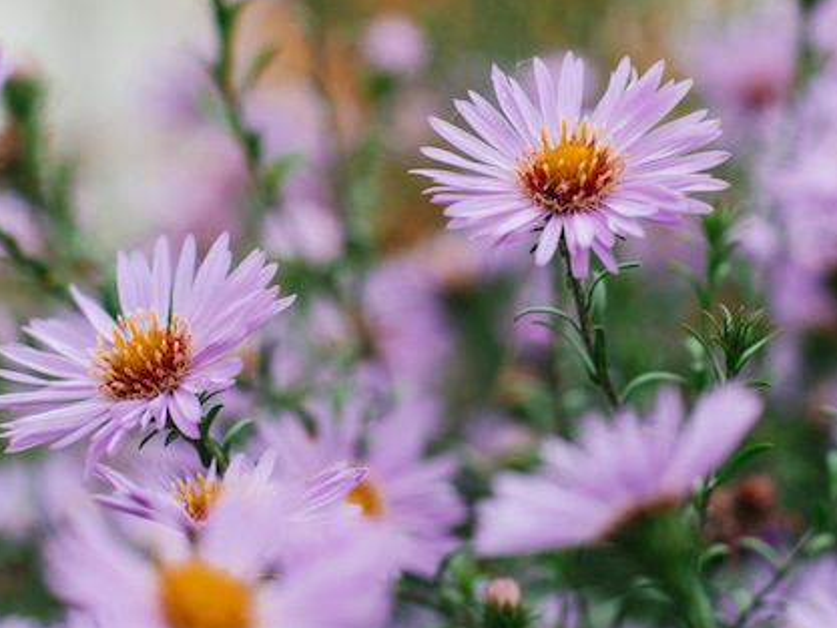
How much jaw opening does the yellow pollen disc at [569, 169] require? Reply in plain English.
0.010 m
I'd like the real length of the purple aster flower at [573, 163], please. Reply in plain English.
I make the purple aster flower at [573, 163] about 0.030 m.
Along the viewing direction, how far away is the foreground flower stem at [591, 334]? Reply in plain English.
About 0.208 m from the camera.
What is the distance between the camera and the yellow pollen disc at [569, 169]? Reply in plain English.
0.211 m.
